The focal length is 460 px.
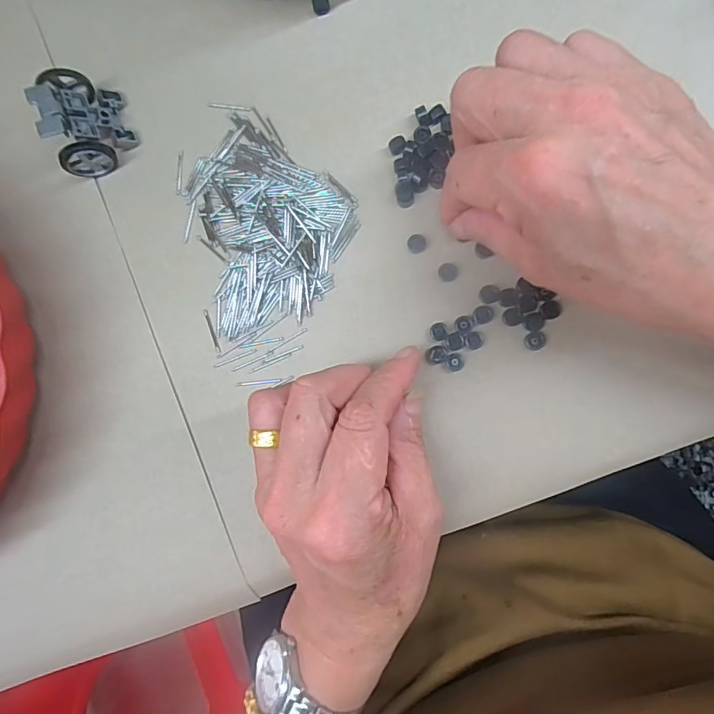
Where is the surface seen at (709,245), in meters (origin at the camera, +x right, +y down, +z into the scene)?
(0.112, -0.035, 0.146)

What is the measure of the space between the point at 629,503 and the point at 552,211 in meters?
0.868

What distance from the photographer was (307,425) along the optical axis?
0.178 meters

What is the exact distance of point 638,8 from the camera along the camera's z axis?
8.95 inches

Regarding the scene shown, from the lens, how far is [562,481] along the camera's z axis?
229 millimetres

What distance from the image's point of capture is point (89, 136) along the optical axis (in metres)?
0.247

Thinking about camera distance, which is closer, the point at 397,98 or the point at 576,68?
the point at 576,68

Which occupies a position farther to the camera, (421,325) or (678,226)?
(421,325)

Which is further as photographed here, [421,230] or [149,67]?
[149,67]

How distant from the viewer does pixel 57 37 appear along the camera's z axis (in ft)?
0.883

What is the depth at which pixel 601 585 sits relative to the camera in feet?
0.790

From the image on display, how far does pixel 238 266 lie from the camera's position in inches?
9.86

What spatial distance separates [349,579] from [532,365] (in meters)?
0.133

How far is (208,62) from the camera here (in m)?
0.259

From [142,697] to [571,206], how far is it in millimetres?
1378

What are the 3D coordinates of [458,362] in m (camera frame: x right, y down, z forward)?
(0.051, 0.003, 0.234)

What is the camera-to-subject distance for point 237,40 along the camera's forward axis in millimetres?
256

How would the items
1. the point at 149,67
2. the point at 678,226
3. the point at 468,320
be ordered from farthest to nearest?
the point at 149,67, the point at 468,320, the point at 678,226

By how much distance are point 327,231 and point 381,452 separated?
126mm

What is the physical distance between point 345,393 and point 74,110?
214 mm

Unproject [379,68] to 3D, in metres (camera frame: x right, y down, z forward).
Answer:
(0.012, -0.154, 0.246)

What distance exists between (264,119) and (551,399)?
212mm

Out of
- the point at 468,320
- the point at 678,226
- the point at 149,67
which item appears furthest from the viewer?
the point at 149,67
